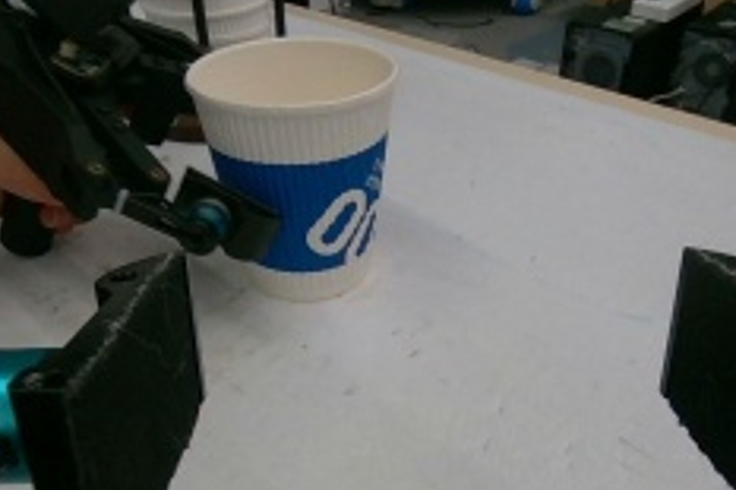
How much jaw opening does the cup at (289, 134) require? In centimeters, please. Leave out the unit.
6.5

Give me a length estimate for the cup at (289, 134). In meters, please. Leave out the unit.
0.109

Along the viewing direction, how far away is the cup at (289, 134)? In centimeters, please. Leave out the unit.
24.2

